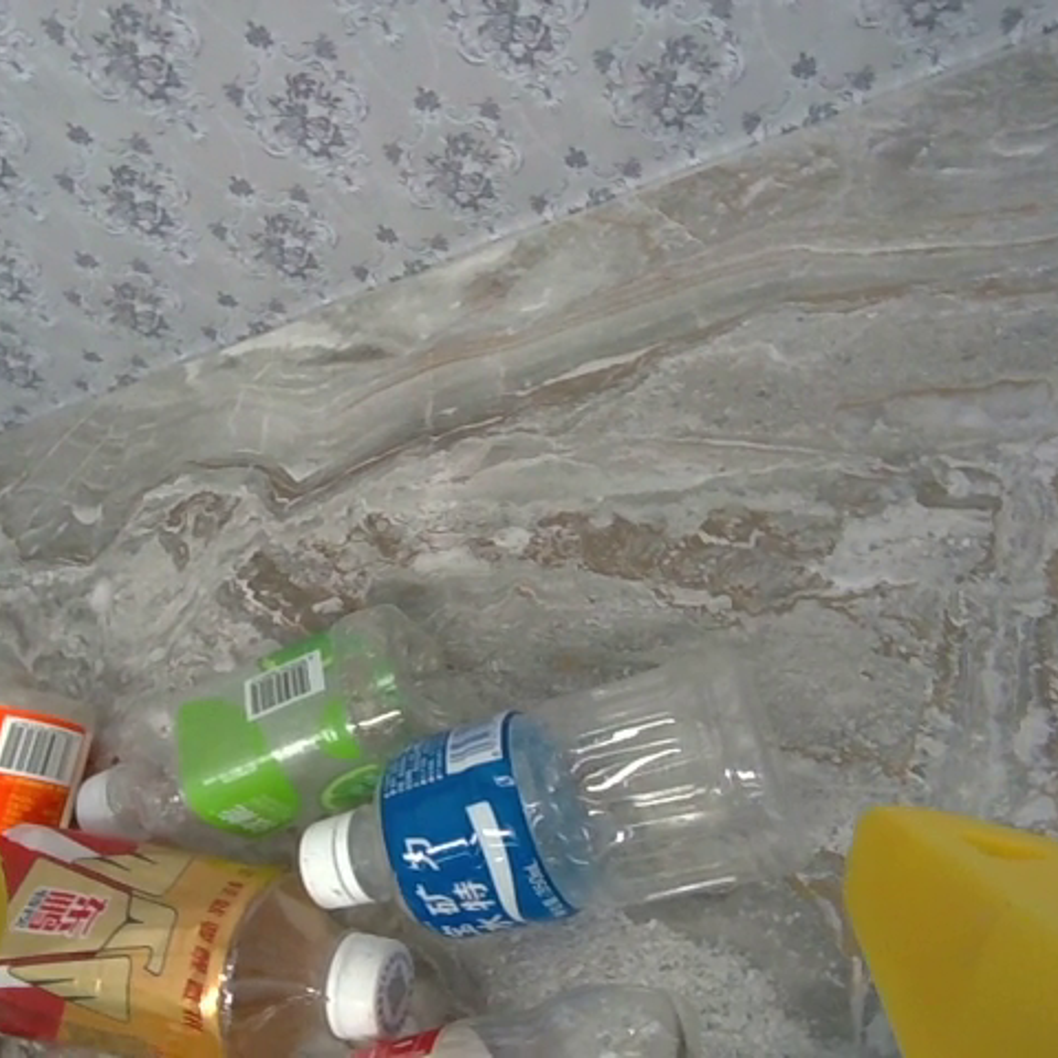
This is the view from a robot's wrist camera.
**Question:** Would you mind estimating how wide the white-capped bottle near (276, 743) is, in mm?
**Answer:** 61 millimetres

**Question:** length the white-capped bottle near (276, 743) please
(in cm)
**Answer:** 16.2 centimetres

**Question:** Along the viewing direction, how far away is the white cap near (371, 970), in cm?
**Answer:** 26.3 centimetres

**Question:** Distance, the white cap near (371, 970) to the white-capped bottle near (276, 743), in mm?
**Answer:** 82 millimetres

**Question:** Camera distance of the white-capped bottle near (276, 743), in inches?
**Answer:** 12.1 inches

